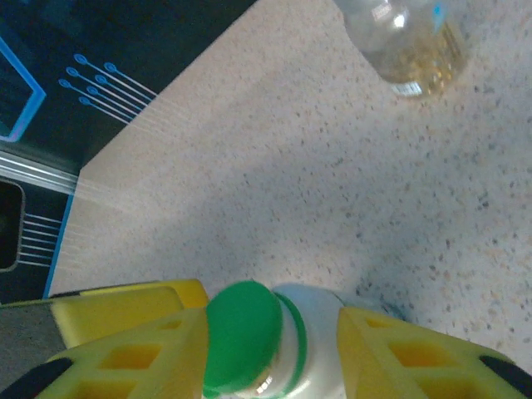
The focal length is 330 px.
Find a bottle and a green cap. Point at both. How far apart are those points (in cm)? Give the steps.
Bottle: pixel (409, 39), depth ≈ 17.0 cm
Green cap: pixel (244, 315), depth ≈ 11.0 cm
Gap across the image ≈ 14.9 cm
Depth gap = 17.0 - 11.0 = 6.0 cm
Distance = sqrt(gap across the image^2 + depth gap^2) = sqrt(14.9^2 + 6.0^2) = 16.1 cm
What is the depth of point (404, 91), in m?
0.21
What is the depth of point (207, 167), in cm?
38.0
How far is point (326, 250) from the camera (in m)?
0.23
